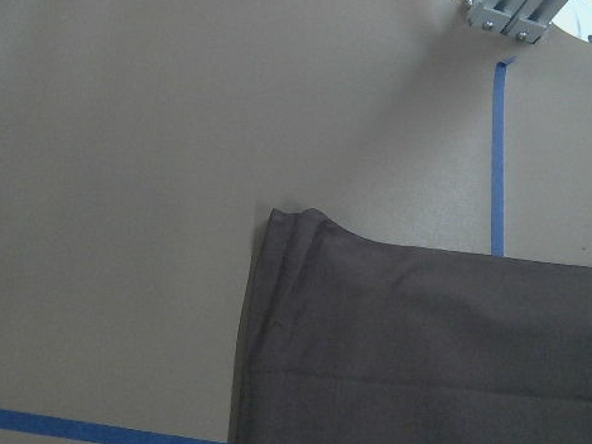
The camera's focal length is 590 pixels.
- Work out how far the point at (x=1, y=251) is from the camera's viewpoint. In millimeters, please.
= 358
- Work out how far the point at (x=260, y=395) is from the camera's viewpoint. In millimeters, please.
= 351
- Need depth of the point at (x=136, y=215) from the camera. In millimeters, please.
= 384
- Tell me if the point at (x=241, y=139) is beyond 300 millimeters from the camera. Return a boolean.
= true
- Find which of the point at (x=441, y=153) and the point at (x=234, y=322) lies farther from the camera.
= point at (x=441, y=153)
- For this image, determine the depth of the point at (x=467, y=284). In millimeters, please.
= 413
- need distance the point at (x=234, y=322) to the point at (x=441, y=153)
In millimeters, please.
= 210
